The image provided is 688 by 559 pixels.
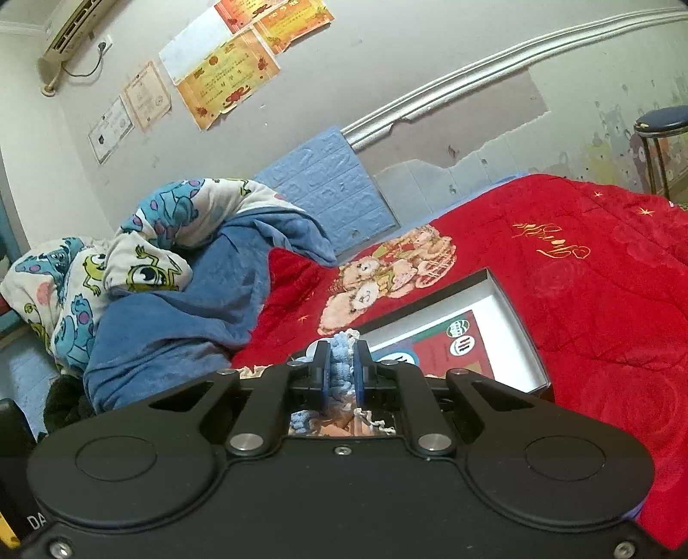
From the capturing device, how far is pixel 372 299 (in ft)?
1.952

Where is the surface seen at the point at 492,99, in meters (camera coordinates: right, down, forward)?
(0.506, -0.577, 0.884)

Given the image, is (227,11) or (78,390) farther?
(227,11)

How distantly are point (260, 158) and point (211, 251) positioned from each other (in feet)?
1.368

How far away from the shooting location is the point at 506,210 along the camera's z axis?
57.5cm

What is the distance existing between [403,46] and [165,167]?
0.998 m

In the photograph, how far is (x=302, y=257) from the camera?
0.839 m

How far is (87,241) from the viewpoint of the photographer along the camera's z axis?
969mm

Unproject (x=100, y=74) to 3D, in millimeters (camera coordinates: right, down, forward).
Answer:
(-1142, -933, 969)

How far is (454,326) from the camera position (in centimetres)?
36.5

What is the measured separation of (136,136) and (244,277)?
0.892 meters

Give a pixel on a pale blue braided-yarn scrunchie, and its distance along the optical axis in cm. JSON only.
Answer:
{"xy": [342, 366], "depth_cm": 13.4}

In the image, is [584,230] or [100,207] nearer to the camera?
[584,230]

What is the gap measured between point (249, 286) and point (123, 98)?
109.2 centimetres

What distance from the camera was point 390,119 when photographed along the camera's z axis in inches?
37.78

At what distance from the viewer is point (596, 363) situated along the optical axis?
197mm

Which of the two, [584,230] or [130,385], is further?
[130,385]

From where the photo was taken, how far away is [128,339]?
0.559m
